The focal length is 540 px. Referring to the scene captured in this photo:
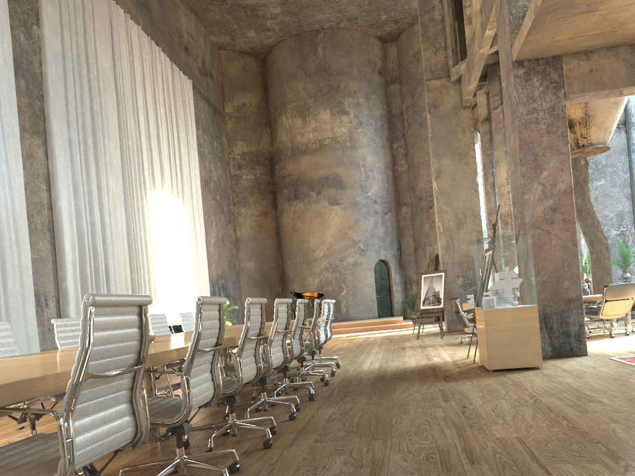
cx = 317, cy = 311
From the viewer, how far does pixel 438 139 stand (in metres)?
14.0

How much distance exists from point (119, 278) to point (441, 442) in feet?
33.7

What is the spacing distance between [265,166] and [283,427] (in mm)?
19740

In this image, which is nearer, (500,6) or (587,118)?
(500,6)

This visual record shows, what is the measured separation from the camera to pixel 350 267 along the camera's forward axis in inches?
823

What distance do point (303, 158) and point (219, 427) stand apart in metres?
18.6

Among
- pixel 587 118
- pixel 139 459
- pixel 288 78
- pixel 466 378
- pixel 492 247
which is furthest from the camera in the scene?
pixel 492 247

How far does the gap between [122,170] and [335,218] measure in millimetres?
9689

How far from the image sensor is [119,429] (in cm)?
209

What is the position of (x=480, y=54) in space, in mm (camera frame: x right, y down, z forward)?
(3266, -5149, 10894)

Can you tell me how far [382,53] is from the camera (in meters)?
22.3

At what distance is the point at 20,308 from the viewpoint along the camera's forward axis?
29.3 feet

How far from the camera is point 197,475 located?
3.19 metres

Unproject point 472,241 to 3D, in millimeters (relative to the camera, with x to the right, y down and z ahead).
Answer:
(3938, -1789, 13872)

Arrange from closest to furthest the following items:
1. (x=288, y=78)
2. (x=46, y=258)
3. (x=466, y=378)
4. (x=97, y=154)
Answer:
(x=466, y=378)
(x=46, y=258)
(x=97, y=154)
(x=288, y=78)

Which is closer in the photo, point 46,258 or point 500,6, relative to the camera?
point 500,6

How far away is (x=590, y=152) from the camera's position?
37.3 ft

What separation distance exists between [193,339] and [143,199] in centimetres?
1182

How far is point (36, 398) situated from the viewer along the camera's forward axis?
4.00m

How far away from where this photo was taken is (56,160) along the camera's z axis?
402 inches

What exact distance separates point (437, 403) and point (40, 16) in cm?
1045

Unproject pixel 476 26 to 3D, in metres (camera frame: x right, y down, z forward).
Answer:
(3.18, -5.70, 10.88)

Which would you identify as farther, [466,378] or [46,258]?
[46,258]
